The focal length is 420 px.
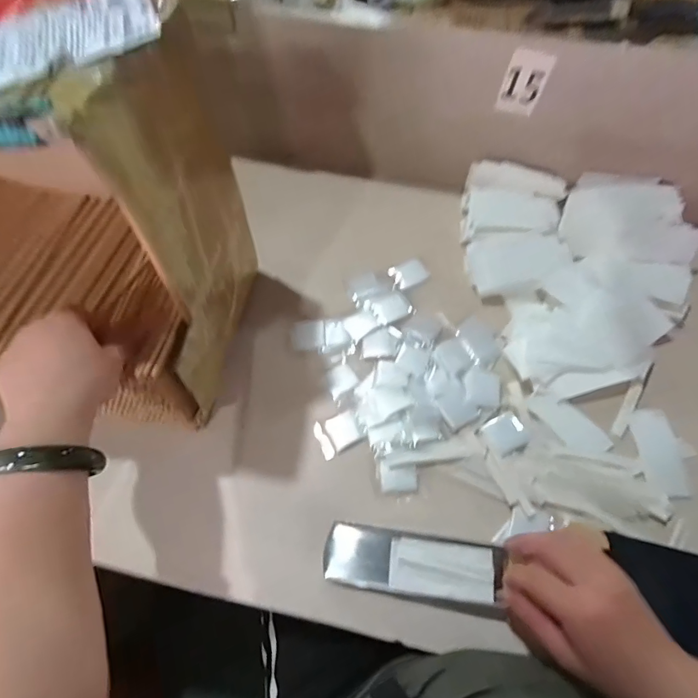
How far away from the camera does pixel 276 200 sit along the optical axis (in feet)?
2.470

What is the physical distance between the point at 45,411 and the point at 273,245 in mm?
549

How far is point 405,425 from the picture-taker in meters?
0.472

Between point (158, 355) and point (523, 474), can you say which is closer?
point (158, 355)

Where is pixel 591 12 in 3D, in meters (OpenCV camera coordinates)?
(0.482, -0.666, 0.833)

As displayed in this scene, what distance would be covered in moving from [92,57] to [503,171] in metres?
0.477

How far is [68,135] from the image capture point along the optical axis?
249 mm

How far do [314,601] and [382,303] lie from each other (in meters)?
0.359

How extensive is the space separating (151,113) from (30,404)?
0.227m

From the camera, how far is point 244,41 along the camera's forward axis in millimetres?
560

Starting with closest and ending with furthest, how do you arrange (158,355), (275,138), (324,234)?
(158,355), (275,138), (324,234)

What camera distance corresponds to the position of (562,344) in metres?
0.493

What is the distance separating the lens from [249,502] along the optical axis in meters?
0.441

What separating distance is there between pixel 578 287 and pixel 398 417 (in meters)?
0.278

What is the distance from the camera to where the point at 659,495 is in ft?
1.386

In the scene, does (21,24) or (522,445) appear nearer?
(21,24)

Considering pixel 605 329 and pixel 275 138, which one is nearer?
pixel 605 329

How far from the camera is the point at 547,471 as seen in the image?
438mm

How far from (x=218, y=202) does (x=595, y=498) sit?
49.2cm

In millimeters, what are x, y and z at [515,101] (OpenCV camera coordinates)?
(210, -312, 528)

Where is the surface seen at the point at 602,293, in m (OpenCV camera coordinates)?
(0.314, -0.068, 0.511)

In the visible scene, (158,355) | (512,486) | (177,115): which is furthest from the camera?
(512,486)

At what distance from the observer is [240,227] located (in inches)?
19.51
